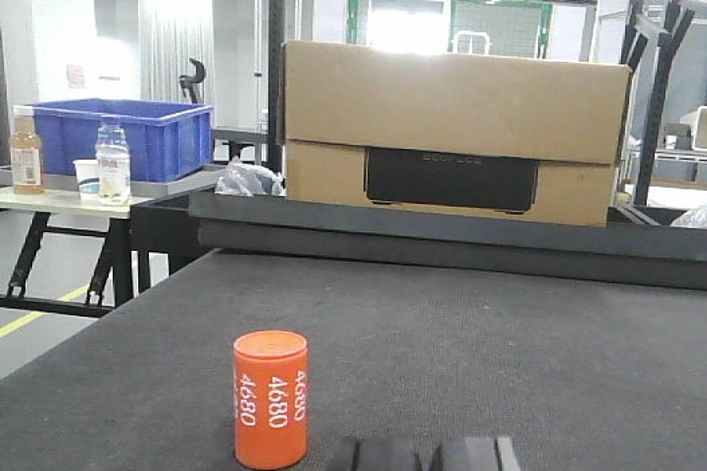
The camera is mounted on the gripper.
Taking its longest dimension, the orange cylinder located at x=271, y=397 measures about 0.09 meters.
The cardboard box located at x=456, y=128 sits 0.91 meters from the camera.
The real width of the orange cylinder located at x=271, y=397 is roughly 0.04 meters.
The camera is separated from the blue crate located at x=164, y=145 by 1.53 meters.
